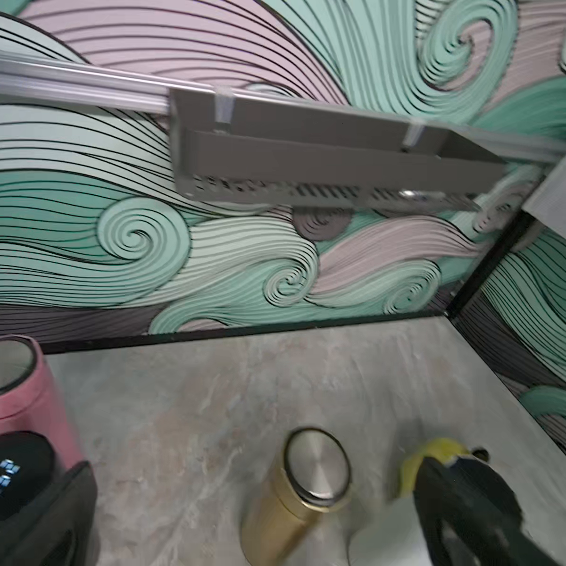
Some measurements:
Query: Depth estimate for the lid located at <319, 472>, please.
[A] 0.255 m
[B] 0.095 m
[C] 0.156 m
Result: A
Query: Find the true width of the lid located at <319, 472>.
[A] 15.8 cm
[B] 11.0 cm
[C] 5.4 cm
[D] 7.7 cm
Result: C
